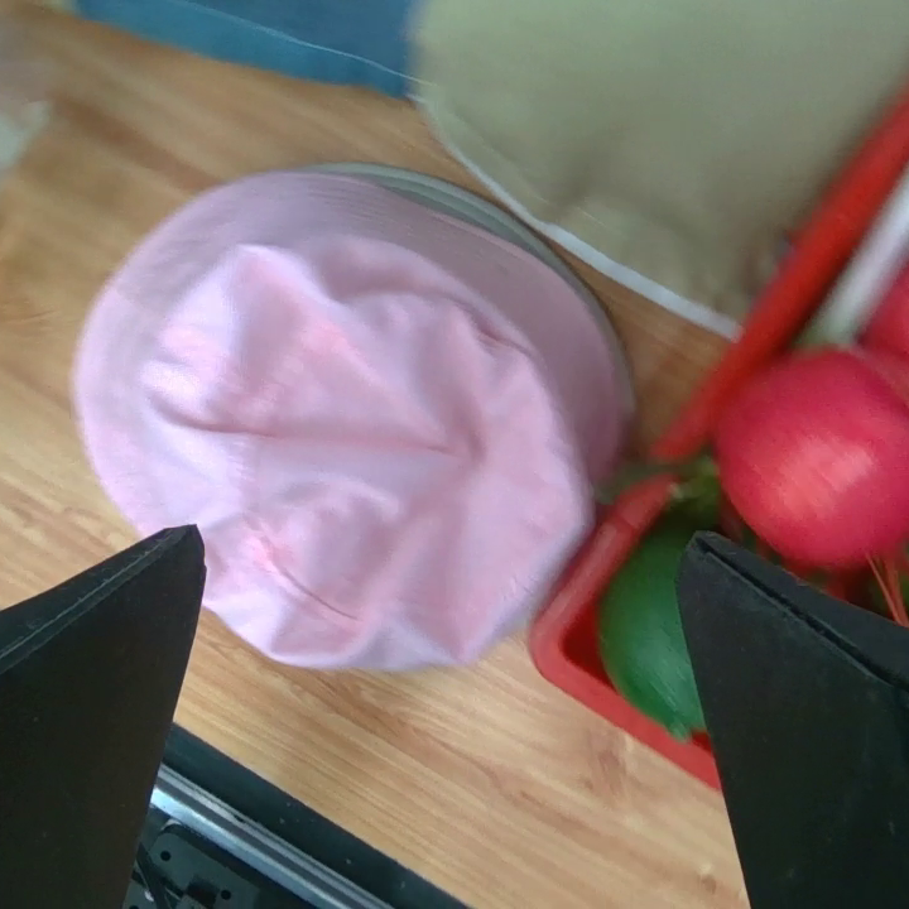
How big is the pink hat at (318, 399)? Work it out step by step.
Actual span ≈ 22.4 cm
Edges: (122, 267), (563, 564)
Span in pixels = sqrt((563 - 122)^2 + (564 - 267)^2) = 532 px
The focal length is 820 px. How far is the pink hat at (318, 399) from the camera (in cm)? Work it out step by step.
Distance from the camera = focal length * actual span / span in pixels = 820 * 22.4 / 532 = 34.5 cm
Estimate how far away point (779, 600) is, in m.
0.106
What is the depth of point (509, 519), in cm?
31.7
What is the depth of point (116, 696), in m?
0.112
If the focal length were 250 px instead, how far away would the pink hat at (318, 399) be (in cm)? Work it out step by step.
Distance from the camera = focal length * actual span / span in pixels = 250 * 22.4 / 532 = 10.5 cm
